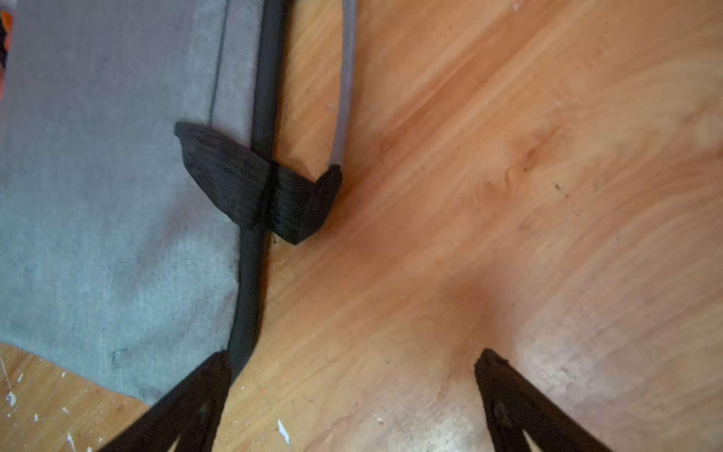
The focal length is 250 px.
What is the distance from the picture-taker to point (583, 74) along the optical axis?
0.385ft

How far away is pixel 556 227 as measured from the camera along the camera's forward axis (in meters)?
0.115

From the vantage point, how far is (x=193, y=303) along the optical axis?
0.467 ft

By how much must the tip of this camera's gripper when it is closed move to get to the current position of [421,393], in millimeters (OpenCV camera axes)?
(32, 28, 30)

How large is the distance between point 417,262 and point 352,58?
118mm

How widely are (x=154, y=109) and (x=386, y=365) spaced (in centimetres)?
18.9

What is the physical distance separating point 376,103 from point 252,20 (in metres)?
0.084

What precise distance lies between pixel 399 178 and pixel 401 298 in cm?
6.0

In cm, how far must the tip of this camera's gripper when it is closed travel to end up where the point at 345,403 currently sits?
5.8

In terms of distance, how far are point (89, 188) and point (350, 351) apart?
18.1cm

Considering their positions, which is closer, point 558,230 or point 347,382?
point 558,230

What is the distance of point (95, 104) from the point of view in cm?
15.8

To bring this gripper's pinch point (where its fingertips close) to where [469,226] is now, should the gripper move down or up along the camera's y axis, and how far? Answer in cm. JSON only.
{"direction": "up", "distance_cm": 4.9}

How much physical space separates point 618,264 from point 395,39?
152 millimetres

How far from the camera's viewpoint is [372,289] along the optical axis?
0.455ft

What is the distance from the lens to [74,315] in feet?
0.525

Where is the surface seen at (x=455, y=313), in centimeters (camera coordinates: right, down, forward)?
(4.8, 4.1, 12.4)

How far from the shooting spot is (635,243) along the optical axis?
0.345 ft

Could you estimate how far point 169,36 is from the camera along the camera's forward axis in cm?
15.1

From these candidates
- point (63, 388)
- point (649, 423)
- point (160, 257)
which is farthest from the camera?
point (63, 388)

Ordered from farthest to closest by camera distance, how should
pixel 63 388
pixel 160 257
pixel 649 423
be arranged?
pixel 63 388 → pixel 160 257 → pixel 649 423

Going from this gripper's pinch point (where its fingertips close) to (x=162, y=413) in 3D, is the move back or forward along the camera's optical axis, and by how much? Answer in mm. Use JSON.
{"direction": "back", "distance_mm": 29}

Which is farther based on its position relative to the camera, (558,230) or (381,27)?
(381,27)

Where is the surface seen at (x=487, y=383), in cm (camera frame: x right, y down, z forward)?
(4.8, 5.4, 9.2)

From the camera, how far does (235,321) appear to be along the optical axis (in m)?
0.144

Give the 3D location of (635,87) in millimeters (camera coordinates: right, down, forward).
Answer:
(122, -55, 110)

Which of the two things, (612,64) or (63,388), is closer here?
(612,64)
